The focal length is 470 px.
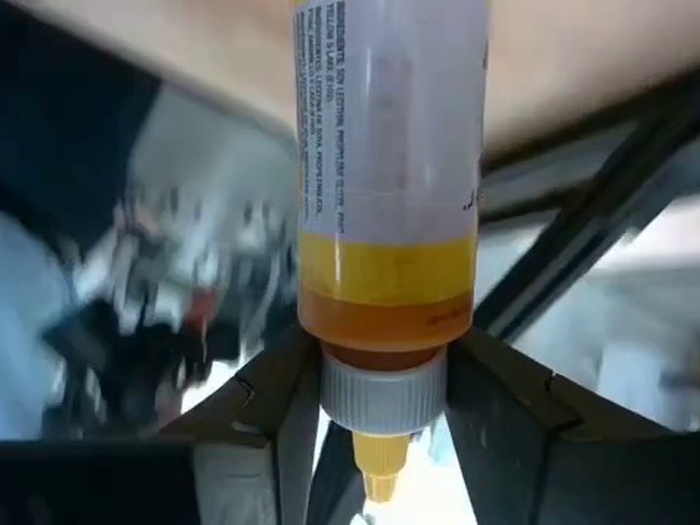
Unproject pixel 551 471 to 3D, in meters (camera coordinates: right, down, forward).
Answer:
(0.027, 0.028, 0.063)

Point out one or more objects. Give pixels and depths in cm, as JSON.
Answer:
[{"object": "bottle", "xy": [390, 191], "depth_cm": 8.6}]

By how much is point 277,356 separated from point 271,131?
31.4 centimetres

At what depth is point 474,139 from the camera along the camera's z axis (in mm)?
91

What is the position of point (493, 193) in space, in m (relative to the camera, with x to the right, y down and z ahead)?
(0.093, -0.045, 0.310)

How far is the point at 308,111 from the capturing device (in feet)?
0.294

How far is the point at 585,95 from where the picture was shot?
0.225 metres

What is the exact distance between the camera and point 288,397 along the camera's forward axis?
0.069 metres

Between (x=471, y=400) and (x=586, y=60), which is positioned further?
(x=586, y=60)

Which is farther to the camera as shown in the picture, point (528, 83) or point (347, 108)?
point (528, 83)

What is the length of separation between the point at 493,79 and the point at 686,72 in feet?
0.260

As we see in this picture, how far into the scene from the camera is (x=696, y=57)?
0.186m

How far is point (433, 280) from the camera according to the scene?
0.089m

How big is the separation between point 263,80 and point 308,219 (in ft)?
0.774

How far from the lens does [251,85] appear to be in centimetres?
31.1

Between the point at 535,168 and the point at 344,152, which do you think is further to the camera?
the point at 535,168

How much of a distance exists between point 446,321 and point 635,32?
165 mm

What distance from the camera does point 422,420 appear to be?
0.096 metres
